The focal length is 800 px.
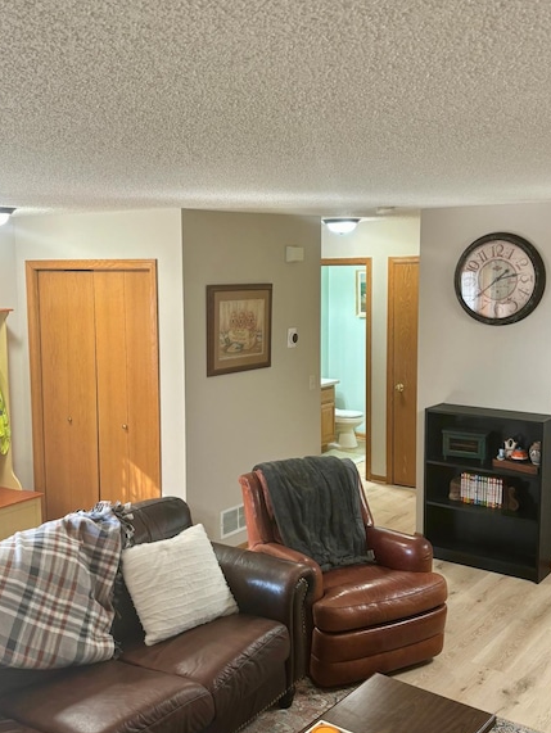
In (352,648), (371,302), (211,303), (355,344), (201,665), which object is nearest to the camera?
(201,665)

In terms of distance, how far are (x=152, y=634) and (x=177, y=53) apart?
2.68 m

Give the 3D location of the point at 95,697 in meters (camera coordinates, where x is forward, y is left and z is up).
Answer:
(2.94, 0.66, -1.21)

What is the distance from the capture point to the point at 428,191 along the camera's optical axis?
4.14m

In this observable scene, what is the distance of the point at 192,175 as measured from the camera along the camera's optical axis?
310cm

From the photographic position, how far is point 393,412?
286 inches

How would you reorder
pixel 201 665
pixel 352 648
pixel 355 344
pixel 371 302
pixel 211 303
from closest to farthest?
pixel 201 665
pixel 352 648
pixel 211 303
pixel 371 302
pixel 355 344

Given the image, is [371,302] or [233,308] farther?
[371,302]

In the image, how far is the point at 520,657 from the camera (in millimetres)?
4169

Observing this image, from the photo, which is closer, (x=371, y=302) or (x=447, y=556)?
(x=447, y=556)

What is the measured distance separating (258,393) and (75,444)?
1399 mm

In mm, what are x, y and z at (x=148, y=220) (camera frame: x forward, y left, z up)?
(5196, 831, 957)

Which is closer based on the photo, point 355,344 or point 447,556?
point 447,556

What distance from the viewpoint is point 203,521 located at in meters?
5.37

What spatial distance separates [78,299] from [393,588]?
3039 millimetres

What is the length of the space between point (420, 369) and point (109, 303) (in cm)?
223

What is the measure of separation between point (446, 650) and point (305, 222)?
3.22m

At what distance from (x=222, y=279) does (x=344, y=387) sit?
436cm

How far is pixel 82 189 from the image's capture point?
142 inches

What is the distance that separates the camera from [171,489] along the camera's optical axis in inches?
208

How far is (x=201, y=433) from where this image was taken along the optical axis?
5.26 meters

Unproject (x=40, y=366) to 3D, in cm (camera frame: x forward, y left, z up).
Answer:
(598, 177, 0)

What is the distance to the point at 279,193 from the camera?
12.9 ft
